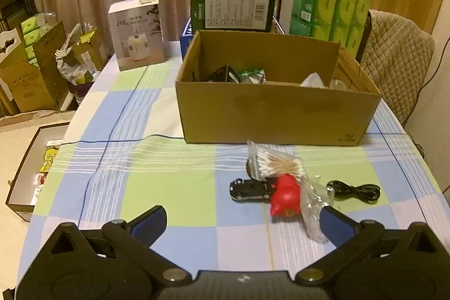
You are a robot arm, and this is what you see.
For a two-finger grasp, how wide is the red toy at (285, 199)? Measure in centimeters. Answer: 3.8 centimeters
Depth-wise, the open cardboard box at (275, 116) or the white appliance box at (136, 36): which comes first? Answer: The nearer one is the open cardboard box.
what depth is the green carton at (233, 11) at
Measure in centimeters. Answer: About 48.9 centimeters.
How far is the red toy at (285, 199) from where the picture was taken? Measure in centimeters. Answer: Approximately 30.0 centimeters.
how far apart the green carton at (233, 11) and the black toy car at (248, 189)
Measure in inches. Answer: It comes to 16.6 inches.
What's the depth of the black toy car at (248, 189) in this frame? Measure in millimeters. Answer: It's about 334 millimeters away.
